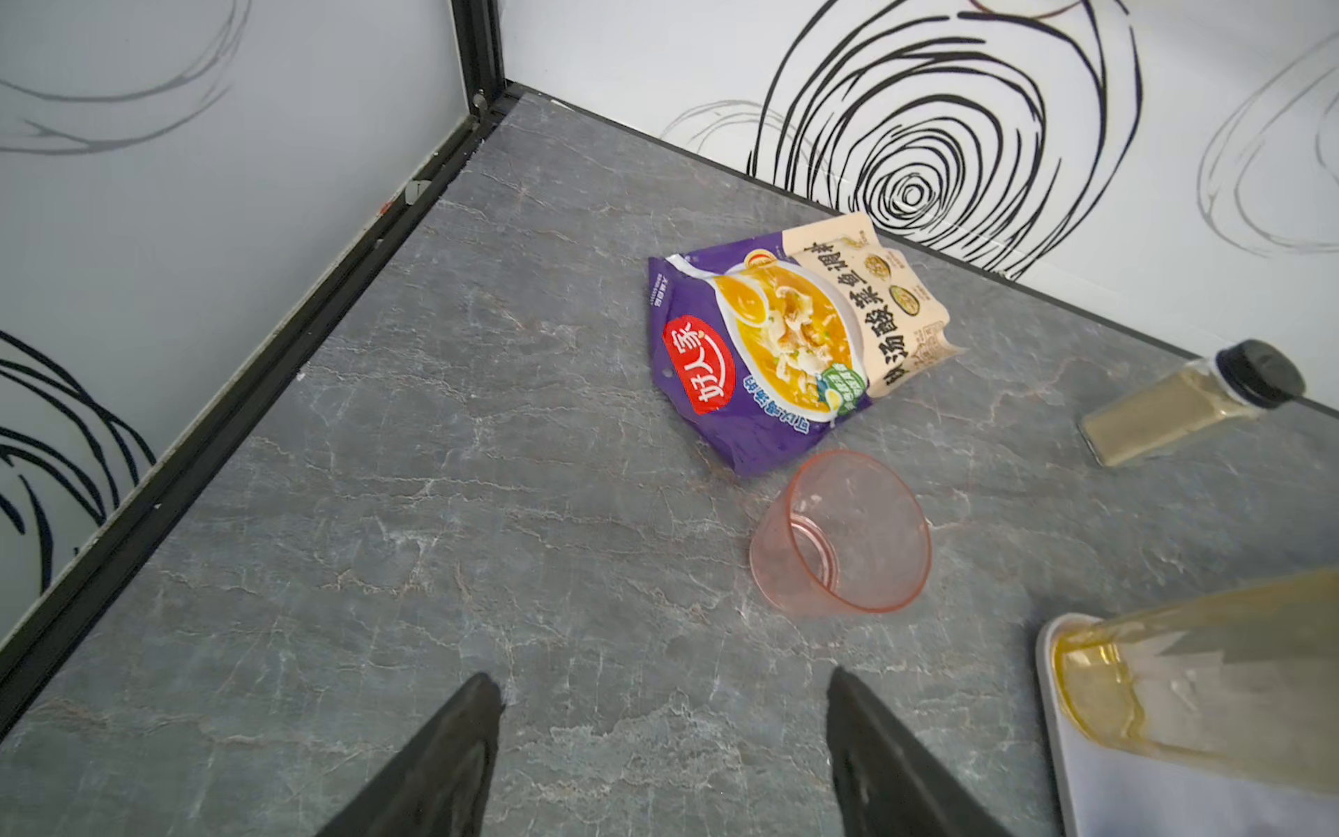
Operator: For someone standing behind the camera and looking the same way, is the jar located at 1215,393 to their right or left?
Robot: right
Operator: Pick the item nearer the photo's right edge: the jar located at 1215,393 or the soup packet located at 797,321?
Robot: the jar
